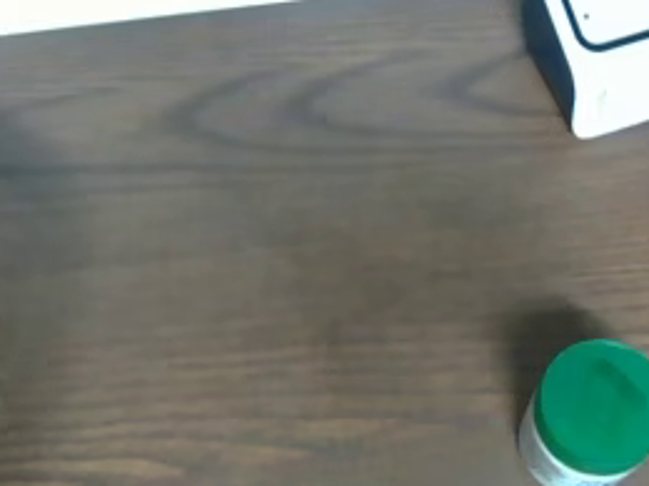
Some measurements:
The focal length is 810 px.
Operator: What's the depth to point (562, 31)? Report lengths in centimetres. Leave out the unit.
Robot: 52.1
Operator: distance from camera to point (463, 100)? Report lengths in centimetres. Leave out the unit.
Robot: 58.8
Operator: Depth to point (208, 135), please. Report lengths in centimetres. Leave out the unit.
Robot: 59.2
